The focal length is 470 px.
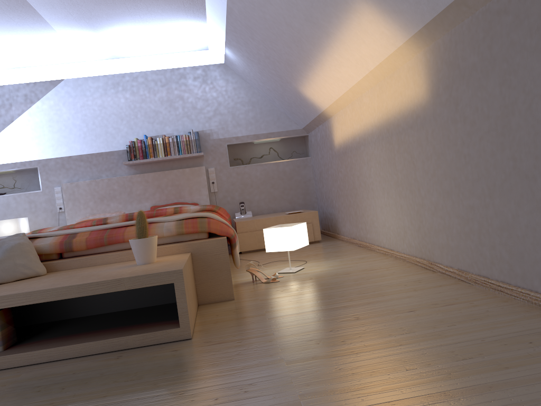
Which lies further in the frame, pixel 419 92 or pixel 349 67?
pixel 349 67

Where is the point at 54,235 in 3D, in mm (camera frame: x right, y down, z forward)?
(-1281, 193, 2781)

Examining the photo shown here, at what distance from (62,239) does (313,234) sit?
107 inches

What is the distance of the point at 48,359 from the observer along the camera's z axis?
195 centimetres

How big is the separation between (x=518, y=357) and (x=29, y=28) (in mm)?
4686

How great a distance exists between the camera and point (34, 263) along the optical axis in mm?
2445

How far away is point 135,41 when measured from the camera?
5.04 metres

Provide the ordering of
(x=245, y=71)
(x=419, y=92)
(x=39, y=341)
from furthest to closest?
1. (x=245, y=71)
2. (x=419, y=92)
3. (x=39, y=341)

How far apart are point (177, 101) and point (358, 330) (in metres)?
4.40

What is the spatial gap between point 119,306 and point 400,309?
4.80ft

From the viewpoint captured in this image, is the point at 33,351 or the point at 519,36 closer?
the point at 519,36

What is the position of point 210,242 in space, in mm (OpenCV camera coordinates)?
(-343, 226, 2659)

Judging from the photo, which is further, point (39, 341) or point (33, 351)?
point (39, 341)

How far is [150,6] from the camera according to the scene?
4.22 metres

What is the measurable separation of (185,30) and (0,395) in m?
4.12

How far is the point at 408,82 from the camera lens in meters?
2.78

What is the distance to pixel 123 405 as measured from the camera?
1419 millimetres

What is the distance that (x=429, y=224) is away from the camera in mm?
2749

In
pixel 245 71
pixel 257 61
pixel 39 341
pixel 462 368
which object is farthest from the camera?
pixel 245 71

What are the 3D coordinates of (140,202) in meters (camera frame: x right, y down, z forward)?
(-1.52, 0.00, 5.47)

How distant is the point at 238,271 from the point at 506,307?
2.14m

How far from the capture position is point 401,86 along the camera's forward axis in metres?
2.88

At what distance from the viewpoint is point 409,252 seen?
123 inches
